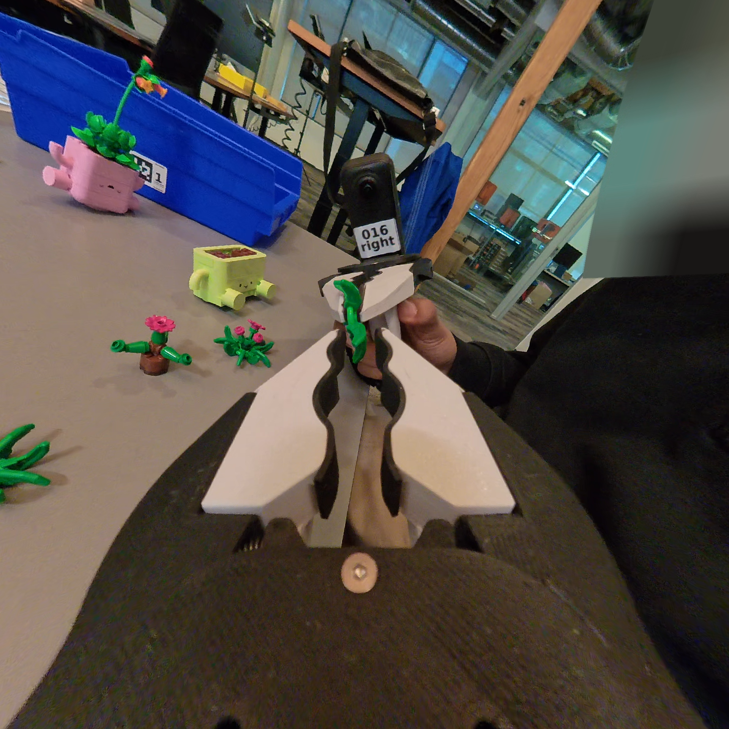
### Find the distance between the grey table at pixel (79, 276) and the blue bin at pixel (205, 158). Use centimeters. Answer in a sentence.
The 3D distance between the grey table at pixel (79, 276) and the blue bin at pixel (205, 158) comes to 20.7 cm.

### How far off is the spot at (204, 322) from whoever took this picture in centimeters? Answer in a sentence.
In camera coordinates, the spot at (204, 322) has a depth of 25.9 cm.

### Give me the range from the camera to the grey table at pixel (79, 276). Use centimeters. Answer in a sentence.
The distance between the lens and the grey table at pixel (79, 276) is 23.0 cm.

### Which is farther from the spot the photo was taken from, the pink pot at pixel (94, 177) or the blue bin at pixel (205, 158)? Answer in a sentence.
Measured from the camera, the farther of the pink pot at pixel (94, 177) and the blue bin at pixel (205, 158) is the blue bin.

### Which of the lime-green pot at pixel (229, 276) and the spot at (122, 461) is at the greater distance from the camera? Answer in a sentence.
Between the lime-green pot at pixel (229, 276) and the spot at (122, 461), the more distant from the lens is the lime-green pot at pixel (229, 276).

### What depth would a depth sensor at the camera report for the spot at (594, 605) in centimeters? Answer in a sentence.
The camera sees the spot at (594, 605) at a depth of 5.0 cm.

### Are the camera and the spot at (666, 360) less than 48 cm apart?
Yep

